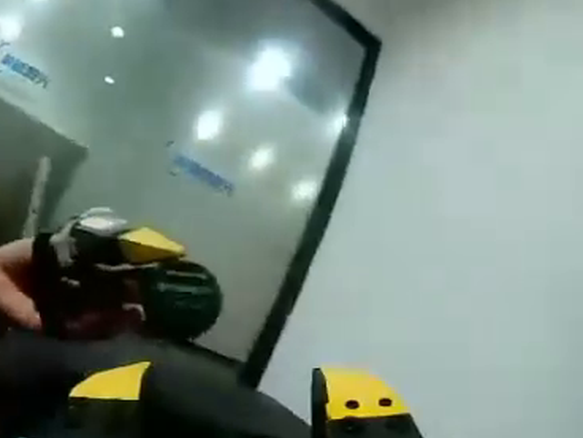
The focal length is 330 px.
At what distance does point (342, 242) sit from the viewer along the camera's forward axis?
1068 mm

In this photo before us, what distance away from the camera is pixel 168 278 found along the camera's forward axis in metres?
0.203

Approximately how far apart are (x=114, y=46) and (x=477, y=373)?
49.92 inches

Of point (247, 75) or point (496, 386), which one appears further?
point (247, 75)

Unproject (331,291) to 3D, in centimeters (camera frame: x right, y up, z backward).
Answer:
(12.5, -21.6, -99.1)

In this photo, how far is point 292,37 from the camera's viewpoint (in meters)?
1.222

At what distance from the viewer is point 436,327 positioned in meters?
0.654

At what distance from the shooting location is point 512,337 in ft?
1.648

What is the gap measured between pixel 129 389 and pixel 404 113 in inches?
46.92

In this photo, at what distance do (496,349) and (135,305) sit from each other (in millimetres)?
616

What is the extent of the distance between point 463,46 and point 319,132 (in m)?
0.653

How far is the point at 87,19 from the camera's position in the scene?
782mm

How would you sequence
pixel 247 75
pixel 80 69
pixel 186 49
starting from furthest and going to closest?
pixel 247 75 → pixel 186 49 → pixel 80 69

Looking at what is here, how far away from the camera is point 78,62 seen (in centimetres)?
77.6

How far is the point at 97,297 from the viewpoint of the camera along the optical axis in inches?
9.04

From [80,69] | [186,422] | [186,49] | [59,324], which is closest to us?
[59,324]

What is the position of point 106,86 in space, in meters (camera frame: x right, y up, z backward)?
(-0.537, 0.400, -0.831)

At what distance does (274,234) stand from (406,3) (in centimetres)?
116.7

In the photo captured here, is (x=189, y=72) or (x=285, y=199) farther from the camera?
(x=285, y=199)

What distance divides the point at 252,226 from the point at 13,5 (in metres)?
1.124

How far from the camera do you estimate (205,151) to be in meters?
1.003

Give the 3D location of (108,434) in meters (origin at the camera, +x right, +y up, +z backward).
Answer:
(-0.042, -0.053, -0.060)

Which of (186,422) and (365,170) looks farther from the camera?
(365,170)
